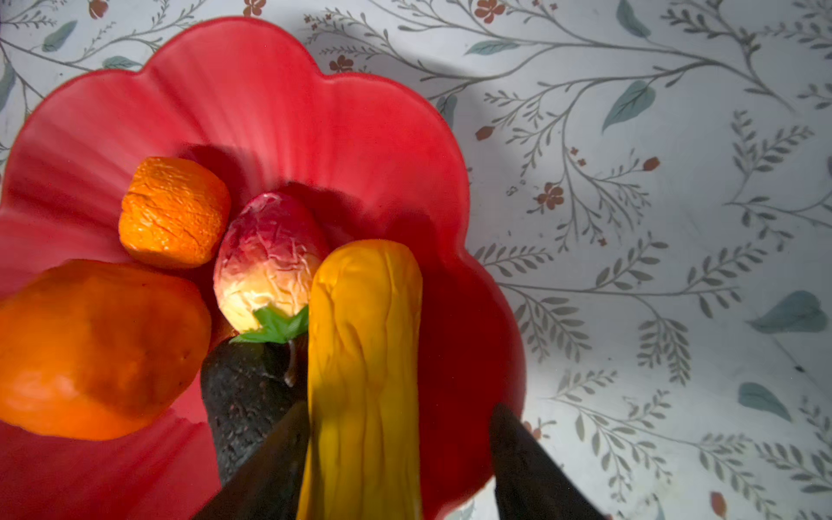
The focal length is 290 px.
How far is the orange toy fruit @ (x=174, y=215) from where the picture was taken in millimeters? The orange toy fruit @ (x=174, y=215) sits about 132 millimeters away.
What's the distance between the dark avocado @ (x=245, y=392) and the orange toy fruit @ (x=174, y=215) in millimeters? Just about 80 millimeters.
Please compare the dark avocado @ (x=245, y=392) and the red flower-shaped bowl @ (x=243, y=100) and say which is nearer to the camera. It's the dark avocado.
